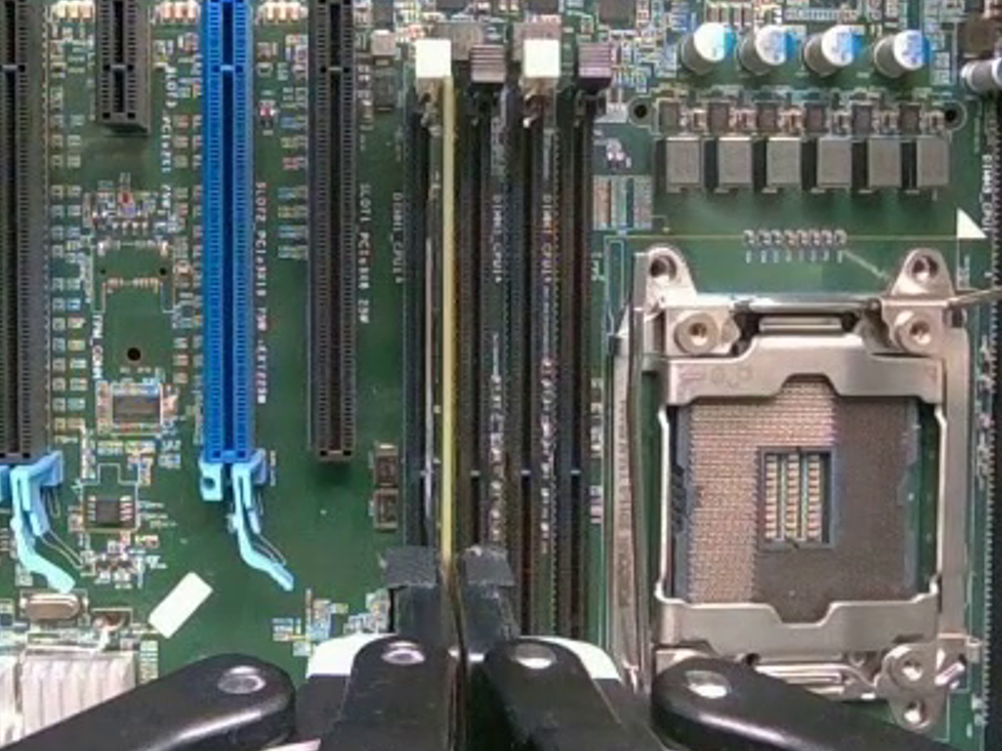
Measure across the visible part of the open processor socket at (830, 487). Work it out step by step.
Real size: about 7.5 cm
Edge pixels: (617, 486), (968, 489)
Size in pixels = sqrt((968 - 617)^2 + (489 - 486)^2) = 351 px
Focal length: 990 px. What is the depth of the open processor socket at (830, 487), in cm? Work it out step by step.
Distance from the camera = focal length * real size / size in pixels = 990 * 7.5 / 351 = 21.2 cm
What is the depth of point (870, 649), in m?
0.203
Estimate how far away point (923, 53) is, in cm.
19.7
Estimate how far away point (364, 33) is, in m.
0.198
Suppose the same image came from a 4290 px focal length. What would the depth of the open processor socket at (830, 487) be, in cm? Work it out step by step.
Distance from the camera = focal length * real size / size in pixels = 4290 * 7.5 / 351 = 91.7 cm
